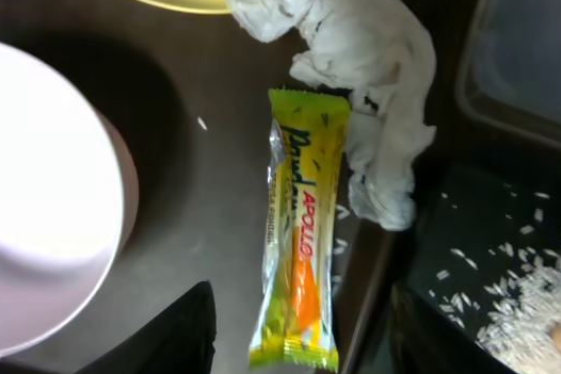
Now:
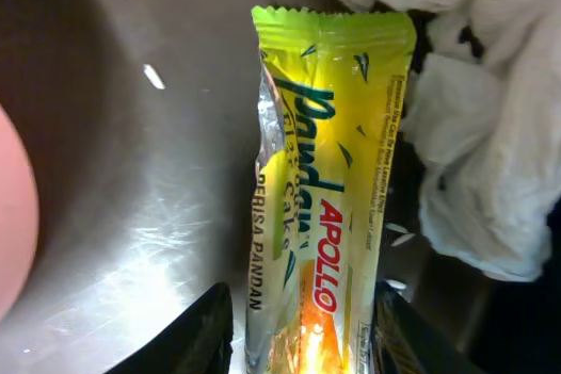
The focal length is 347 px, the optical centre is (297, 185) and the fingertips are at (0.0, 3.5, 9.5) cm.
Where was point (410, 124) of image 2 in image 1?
[346, 147]
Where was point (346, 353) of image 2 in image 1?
[317, 279]
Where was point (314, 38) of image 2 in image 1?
[299, 105]
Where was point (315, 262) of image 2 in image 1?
[300, 227]
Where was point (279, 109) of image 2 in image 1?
[282, 141]
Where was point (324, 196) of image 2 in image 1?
[305, 188]
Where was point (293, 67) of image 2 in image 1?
[288, 119]
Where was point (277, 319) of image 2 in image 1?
[280, 252]
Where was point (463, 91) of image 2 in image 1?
[366, 130]
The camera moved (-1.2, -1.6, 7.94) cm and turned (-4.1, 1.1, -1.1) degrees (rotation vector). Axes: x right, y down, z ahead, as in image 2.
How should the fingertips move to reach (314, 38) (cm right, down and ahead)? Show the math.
Same point in image 1: (299, 105)
Lens distortion: small
Corrected for the turn = (299, 105) rotated by (4.1, -1.1, 1.1) degrees = (294, 78)
Disparity in y = 78 - 38 = 40 px
Pixels from centre = 78 - 185 = -107 px
Depth = (focal length × move down - pixels from centre × move ahead) / disparity = (347 × (-1.6) - (-107) × 7.94) / 40 = (-555.2 - (-849.58)) / 40 = 294.38 / 40 = 7.4 cm
Right of the camera = (x - centre x) × depth / focal length = (314 - 297) × 7.4 / 347 = 0.4 cm
Down from the camera = (y - centre y) × depth / focal length = (38 - 185) × 7.4 / 347 = -3.1 cm
From the fingertips = (right, down, depth) - fingertips = (0.4, -3.1, 7.4) - (0.0, 3.5, 9.5) = (0.4, -6.6, -2.1) cm
Between the fingers? no
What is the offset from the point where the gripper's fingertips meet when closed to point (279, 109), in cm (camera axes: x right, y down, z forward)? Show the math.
Same point in image 1: (282, 141)
Lens distortion: small
Corrected for the turn = (282, 141) rotated by (4.1, -1.1, 1.1) degrees = (276, 115)
Disparity in y = 115 - 109 = 6 px, too small to triangulate
Estimated depth ≈ 8.3 cm
Right of the camera = (x - centre x) × depth / focal length = (279 - 297) × 8.3 / 347 = -0.4 cm
Down from the camera = (y - centre y) × depth / focal length = (109 - 185) × 8.3 / 347 = -1.8 cm
From the fingertips = (right, down, depth) - fingertips = (-0.4, -1.8, 8.3) - (0.0, 3.5, 9.5) = (-0.4, -5.3, -1.2) cm
Between the fingers? no
